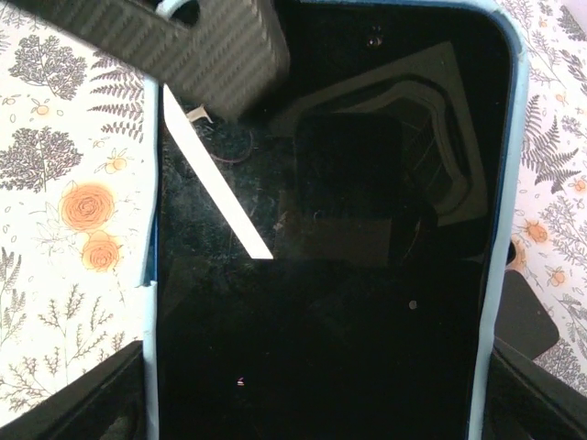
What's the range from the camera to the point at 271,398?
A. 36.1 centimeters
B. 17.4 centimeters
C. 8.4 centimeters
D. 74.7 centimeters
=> C
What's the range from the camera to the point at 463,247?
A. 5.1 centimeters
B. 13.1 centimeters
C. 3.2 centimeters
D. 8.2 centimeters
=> D
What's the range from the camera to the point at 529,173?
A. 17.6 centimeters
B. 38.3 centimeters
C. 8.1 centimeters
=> B
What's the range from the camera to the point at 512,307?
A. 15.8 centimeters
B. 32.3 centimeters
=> B
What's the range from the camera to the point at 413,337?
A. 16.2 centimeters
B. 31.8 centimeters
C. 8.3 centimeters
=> C
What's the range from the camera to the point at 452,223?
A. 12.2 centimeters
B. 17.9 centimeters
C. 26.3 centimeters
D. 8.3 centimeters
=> D
